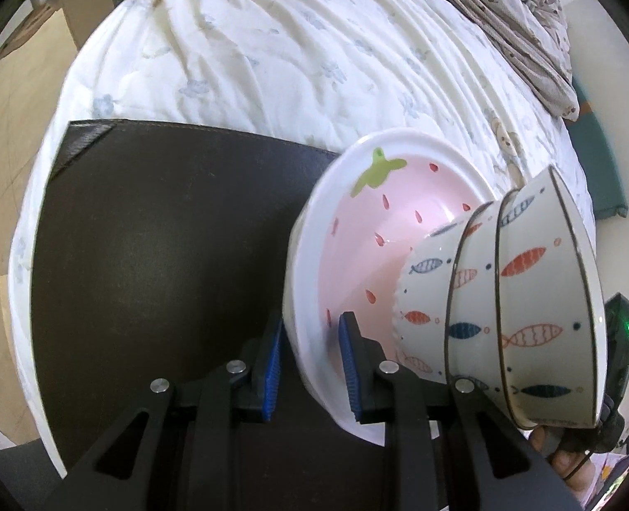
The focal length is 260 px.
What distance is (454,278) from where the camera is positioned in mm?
88

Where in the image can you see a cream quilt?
(268,59)

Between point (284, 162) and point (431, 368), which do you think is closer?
point (431, 368)

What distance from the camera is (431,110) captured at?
22.0 cm

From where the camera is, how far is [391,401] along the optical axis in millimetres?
63

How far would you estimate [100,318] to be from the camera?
10.3cm

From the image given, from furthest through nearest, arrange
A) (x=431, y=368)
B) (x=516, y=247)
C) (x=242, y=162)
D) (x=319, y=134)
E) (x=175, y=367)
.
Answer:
(x=319, y=134)
(x=242, y=162)
(x=175, y=367)
(x=431, y=368)
(x=516, y=247)

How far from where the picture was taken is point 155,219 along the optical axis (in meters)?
0.121

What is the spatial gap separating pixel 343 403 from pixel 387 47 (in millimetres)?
331

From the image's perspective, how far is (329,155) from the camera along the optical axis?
165 mm

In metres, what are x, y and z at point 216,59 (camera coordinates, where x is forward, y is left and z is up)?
(0.139, 0.074, 0.148)

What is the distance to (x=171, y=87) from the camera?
5.00 inches

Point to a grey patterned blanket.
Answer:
(528,39)

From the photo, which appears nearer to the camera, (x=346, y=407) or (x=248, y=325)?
(x=346, y=407)

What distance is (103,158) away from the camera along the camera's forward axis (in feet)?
0.356

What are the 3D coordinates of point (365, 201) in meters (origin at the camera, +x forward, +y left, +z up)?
(0.134, -0.028, 0.029)

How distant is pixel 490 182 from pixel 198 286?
12.63 inches

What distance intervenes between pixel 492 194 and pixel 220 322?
213 millimetres

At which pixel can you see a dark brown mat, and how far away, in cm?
[164,245], 12.2 cm

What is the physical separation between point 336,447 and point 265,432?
5.5 cm
